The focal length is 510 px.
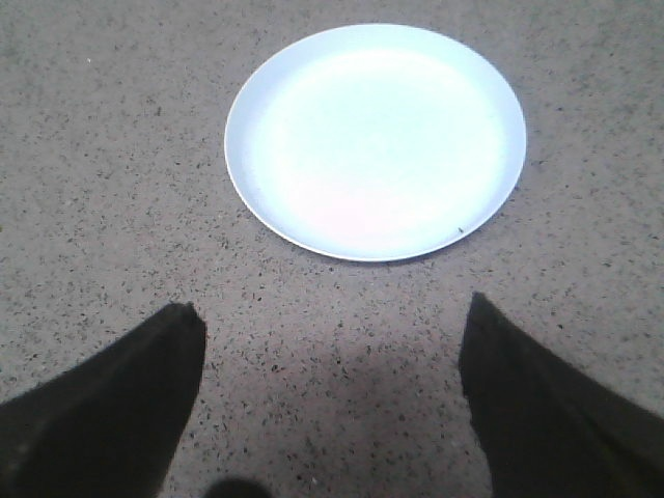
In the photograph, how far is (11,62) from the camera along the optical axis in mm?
396

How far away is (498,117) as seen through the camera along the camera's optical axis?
0.325 meters

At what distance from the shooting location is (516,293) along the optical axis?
278 mm

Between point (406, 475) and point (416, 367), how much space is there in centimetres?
5.0

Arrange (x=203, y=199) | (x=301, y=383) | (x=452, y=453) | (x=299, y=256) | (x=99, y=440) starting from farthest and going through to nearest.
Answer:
(x=203, y=199)
(x=299, y=256)
(x=301, y=383)
(x=452, y=453)
(x=99, y=440)

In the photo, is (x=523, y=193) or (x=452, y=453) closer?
(x=452, y=453)

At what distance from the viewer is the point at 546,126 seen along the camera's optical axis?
0.333 meters

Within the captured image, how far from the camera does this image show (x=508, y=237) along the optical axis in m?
0.295

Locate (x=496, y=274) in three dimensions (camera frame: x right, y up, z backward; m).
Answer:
(0.091, -0.027, -0.284)

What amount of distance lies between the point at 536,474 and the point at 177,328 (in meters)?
0.070

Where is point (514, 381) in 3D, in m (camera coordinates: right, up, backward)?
(0.033, -0.028, -0.092)

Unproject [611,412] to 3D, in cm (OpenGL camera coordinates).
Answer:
(4.0, -2.7, -7.4)

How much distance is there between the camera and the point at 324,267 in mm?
293

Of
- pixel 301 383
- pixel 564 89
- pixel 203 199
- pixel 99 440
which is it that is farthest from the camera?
pixel 564 89

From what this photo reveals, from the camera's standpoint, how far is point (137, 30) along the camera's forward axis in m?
0.405

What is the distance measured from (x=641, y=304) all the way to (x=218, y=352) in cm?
22.4

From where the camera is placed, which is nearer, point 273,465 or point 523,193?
point 273,465

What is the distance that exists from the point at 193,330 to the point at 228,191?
22.2cm

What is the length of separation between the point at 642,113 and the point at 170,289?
314 millimetres

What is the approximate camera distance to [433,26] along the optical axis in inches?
15.36

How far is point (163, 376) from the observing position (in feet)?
0.317
